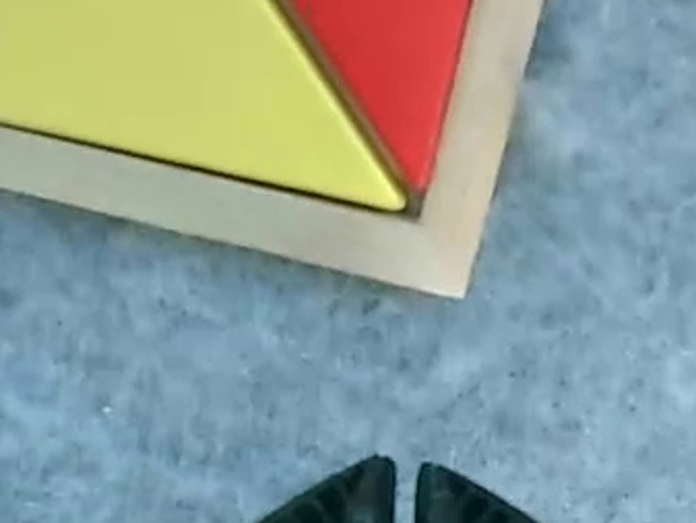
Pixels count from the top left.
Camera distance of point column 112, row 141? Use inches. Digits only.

5.6

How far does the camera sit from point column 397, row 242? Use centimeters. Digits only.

14.2

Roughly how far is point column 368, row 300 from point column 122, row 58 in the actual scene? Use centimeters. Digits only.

5.2

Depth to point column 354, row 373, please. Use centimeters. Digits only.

16.0

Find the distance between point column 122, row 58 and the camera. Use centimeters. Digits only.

14.0

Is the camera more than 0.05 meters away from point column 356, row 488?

Yes.

